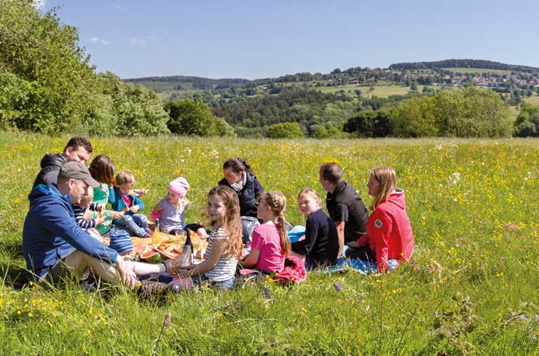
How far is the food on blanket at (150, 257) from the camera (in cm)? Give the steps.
Opposite edges: (140, 257), (161, 257)
True span ~ 27.9 cm
Span in pixels = 161 - 140 = 21 px
Focal length ~ 460 px
Depth = focal length * true span / span in pixels = 460 * 27.9 / 21 = 611.1 cm
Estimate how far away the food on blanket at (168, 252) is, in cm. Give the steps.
Opposite edges: (153, 248), (182, 249)
True span ~ 39.1 cm
Span in pixels = sqrt((182 - 153)**2 + (249 - 248)**2) = 29 px
Depth = focal length * true span / span in pixels = 460 * 39.1 / 29 = 620.2 cm
